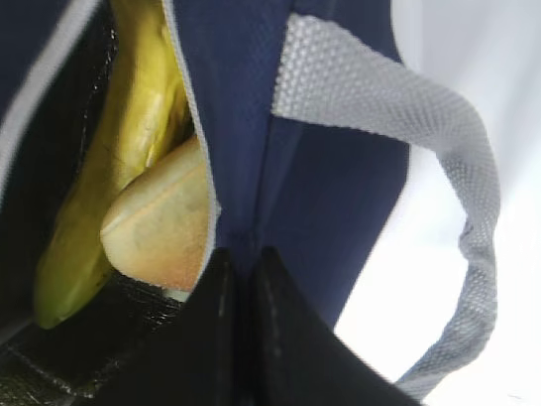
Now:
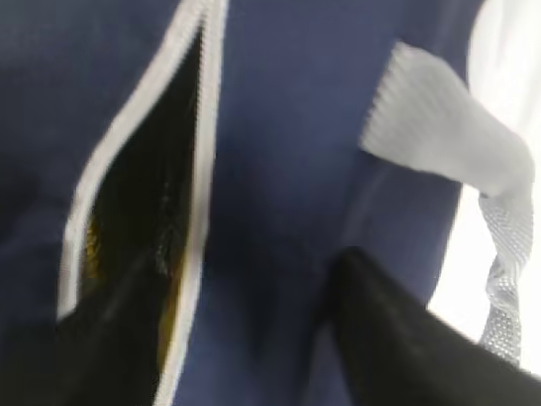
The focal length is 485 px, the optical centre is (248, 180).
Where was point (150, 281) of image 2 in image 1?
on the gripper
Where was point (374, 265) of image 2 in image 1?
on the gripper
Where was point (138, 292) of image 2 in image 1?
on the gripper
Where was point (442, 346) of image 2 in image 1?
on the gripper
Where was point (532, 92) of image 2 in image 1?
out of view
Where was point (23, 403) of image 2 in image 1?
on the gripper
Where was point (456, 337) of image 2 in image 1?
on the gripper
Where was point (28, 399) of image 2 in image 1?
on the gripper
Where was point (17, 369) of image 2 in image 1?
on the gripper
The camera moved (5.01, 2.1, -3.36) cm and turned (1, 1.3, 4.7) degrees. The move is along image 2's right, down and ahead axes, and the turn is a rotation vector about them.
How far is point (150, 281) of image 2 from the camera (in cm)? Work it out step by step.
Same point in image 1: it moves with the camera, so can't triangulate
Depth ≈ 10.9 cm
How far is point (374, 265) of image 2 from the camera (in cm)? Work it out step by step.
Same point in image 1: it moves with the camera, so can't triangulate
Depth ≈ 10.5 cm
